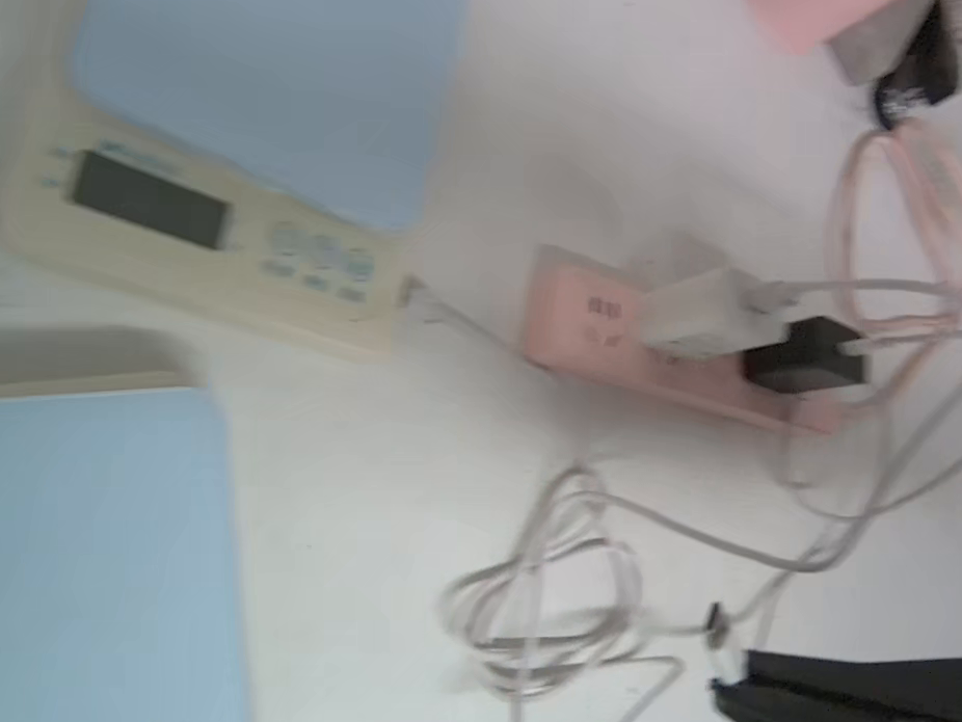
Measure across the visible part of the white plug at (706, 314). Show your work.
Actual span ≈ 6.0 cm
Edge pixels: (637, 332), (757, 302)
Span in pixels = √((757 − 637)² + (332 − 302)²) = 124 px
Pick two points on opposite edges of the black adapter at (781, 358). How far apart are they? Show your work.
Actual span ≈ 5.3 cm
Edge pixels: (742, 364), (842, 350)
Span in pixels = √((842 − 742)² + (364 − 350)²) = 101 px
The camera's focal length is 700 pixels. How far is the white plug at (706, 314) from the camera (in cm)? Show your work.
Distance from the camera = focal length × actual span ÷ span in pixels = 700 × 6.0 ÷ 124 = 33.9 cm
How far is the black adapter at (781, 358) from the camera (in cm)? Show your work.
Distance from the camera = focal length × actual span ÷ span in pixels = 700 × 5.3 ÷ 101 = 36.7 cm
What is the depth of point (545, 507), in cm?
34.3
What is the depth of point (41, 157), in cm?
22.5
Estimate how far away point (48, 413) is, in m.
0.21
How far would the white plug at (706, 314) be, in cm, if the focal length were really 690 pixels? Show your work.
Distance from the camera = focal length × actual span ÷ span in pixels = 690 × 6.0 ÷ 124 = 33.4 cm
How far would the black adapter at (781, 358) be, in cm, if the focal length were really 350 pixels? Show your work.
Distance from the camera = focal length × actual span ÷ span in pixels = 350 × 5.3 ÷ 101 = 18.4 cm
